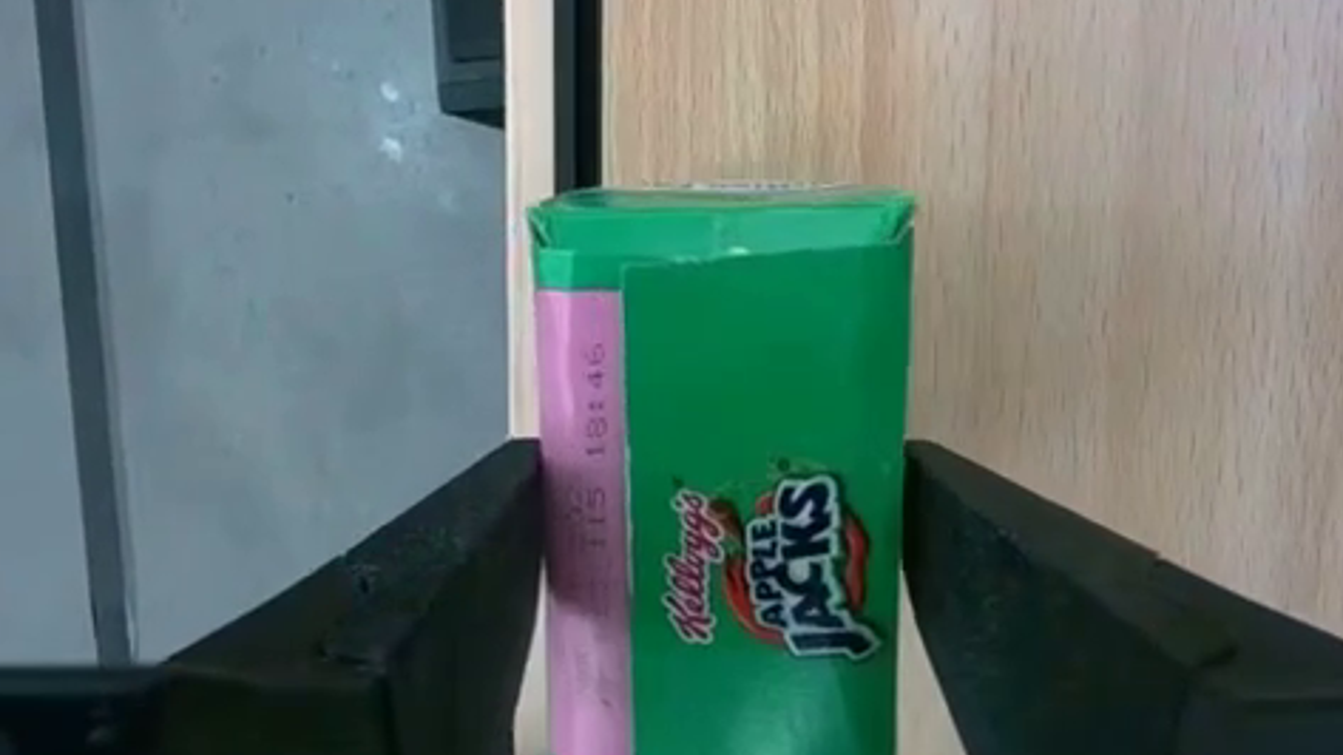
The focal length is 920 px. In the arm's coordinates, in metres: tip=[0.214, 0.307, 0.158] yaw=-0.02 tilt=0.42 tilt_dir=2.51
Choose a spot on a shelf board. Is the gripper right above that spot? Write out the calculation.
Shelf board: at (1142, 225)
Spot straight below the gripper: (723, 478)
Offset right in the image: about 0.059 m
Offset up in the image: about 0.028 m
Image right, in the arm's axes = (cos(yaw), sin(yaw)) = (cos(-0.02), sin(-0.02)) = (1.000, -0.020)
Image up, in the arm's axes = (-sin(yaw), cos(yaw)) = (0.020, 1.000)
Move = offset right * image right + offset up * image up = 0.059 * (1.000, -0.020) + 0.028 * (0.020, 1.000) = (0.060, 0.027) m
Goal = tip + move = (0.214, 0.307) + (0.060, 0.027) = (0.274, 0.334) m
Length of the move = sqrt(0.060^2 + 0.027^2) = 0.066 m
Lined up (within 0.02 m)? 0.066 >= 0.02, so no
